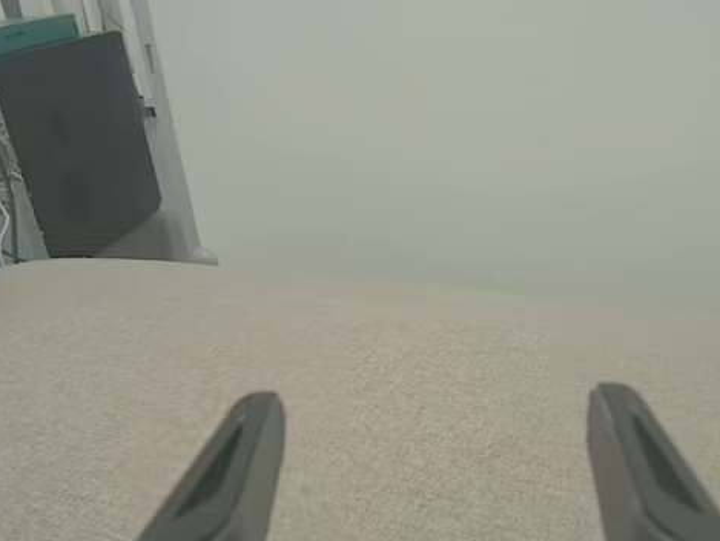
Prompt: nearer the camera? the spot at pixel <399, 249> or the spot at pixel <5, 366>
Response: The spot at pixel <5, 366>.

Prompt: Compared with the spot at pixel <244, 37>, is the spot at pixel <125, 400> closer to the camera?
Response: Yes.

Prompt: Camera-to-spot at pixel <338, 31> range? Don't use digits.
Response: Eighty-five centimetres.

Prompt: How distant is the spot at pixel <338, 31> from the spot at pixel <125, 400>? Don't use digits.
Response: Fifty-five centimetres.

Prompt: what is distance of the spot at pixel <407, 29> to the camera
Don't use digits.
Response: Eighty-two centimetres.

Prompt: I'd like the distance from the camera to the spot at pixel <11, 331>. Don't use digits.
Response: Fifty-four centimetres.

